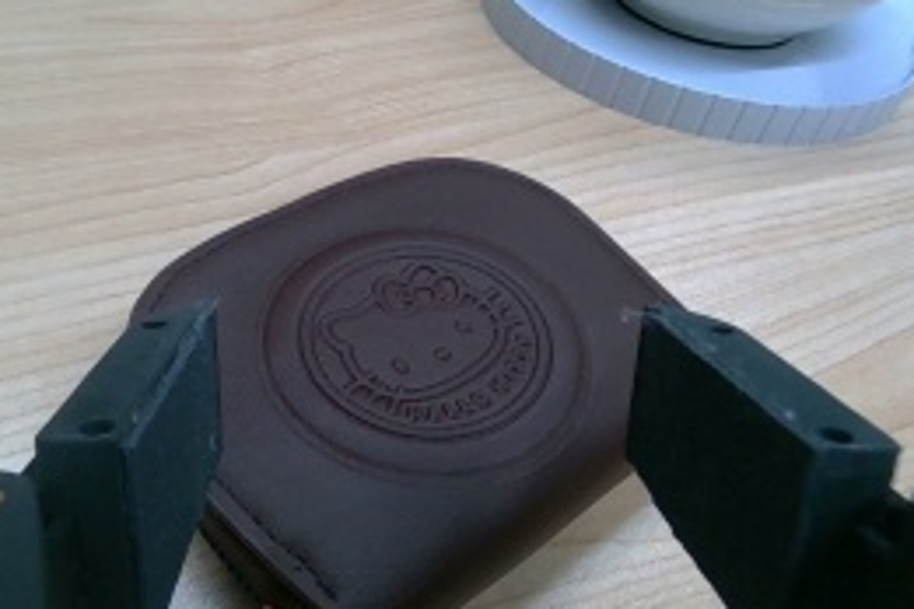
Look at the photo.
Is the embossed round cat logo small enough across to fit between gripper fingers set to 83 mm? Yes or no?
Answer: Yes.
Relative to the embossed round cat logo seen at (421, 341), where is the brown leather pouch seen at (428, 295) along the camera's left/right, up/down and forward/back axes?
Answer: Right by 2 mm, up by 9 mm, forward by 8 mm.
